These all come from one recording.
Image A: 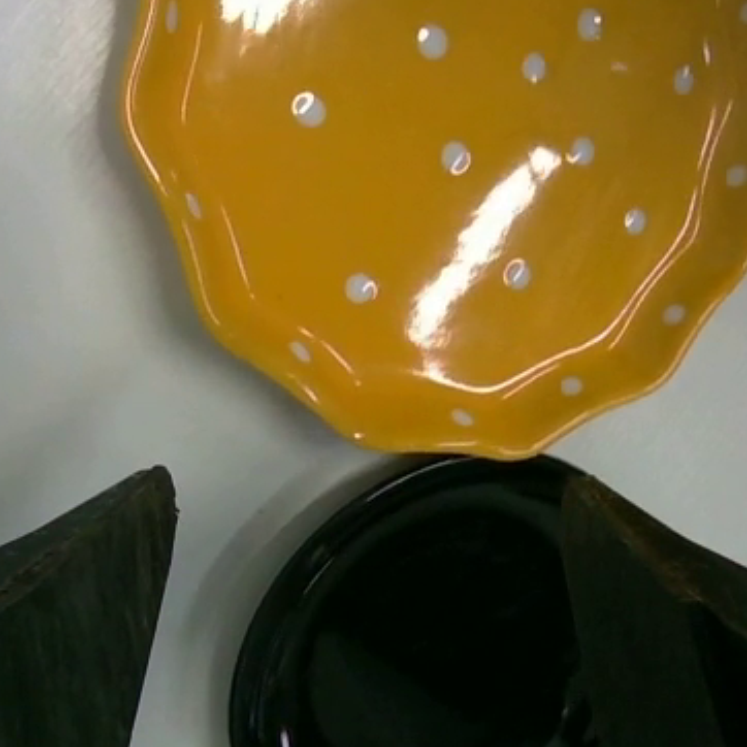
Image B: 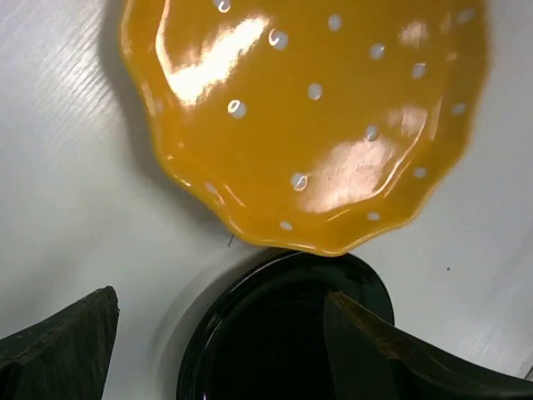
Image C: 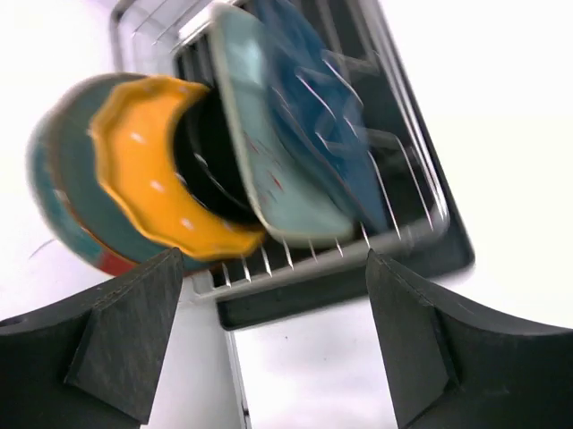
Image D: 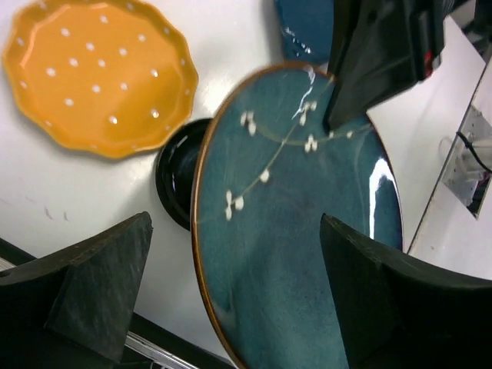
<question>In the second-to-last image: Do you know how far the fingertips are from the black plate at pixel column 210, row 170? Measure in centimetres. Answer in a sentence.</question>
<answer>The Euclidean distance from the gripper fingertips to the black plate at pixel column 210, row 170 is 17.8 cm.</answer>
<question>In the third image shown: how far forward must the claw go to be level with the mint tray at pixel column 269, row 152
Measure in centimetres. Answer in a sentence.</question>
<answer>The approach depth from the fingertips to the mint tray at pixel column 269, row 152 is about 14.9 cm.</answer>
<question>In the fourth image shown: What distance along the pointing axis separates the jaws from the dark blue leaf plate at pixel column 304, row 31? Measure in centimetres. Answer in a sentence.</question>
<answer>Along the gripper's pointing direction, the dark blue leaf plate at pixel column 304, row 31 lies ahead of the fingertips by 37.2 cm.</answer>
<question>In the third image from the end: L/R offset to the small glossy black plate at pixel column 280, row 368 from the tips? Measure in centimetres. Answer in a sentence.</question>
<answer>The lateral move that lines the hand up with the small glossy black plate at pixel column 280, row 368 is 3.1 cm to the right.</answer>
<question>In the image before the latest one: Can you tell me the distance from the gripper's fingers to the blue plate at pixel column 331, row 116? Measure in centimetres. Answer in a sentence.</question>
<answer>From the fingertips, the distance to the blue plate at pixel column 331, row 116 comes to 20.5 cm.</answer>
